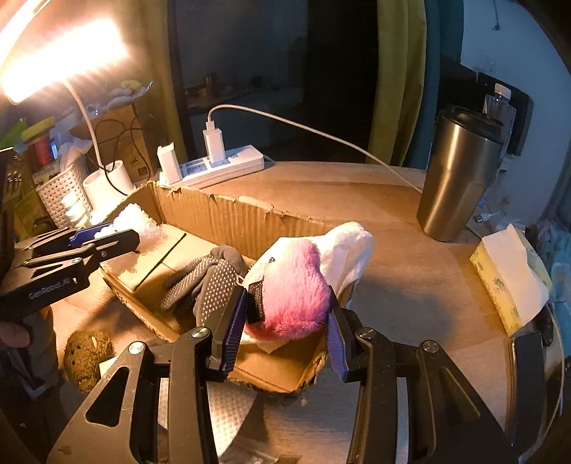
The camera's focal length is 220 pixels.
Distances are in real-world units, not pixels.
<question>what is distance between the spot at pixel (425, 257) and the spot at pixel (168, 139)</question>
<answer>55.4 centimeters</answer>
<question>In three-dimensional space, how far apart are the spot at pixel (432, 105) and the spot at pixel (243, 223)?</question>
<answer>91.4 centimeters</answer>
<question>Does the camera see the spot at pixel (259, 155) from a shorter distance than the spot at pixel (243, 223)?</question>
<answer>no</answer>
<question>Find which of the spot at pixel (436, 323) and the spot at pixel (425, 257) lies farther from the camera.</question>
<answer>the spot at pixel (425, 257)</answer>
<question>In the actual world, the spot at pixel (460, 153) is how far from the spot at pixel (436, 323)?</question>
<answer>17.4 centimeters</answer>
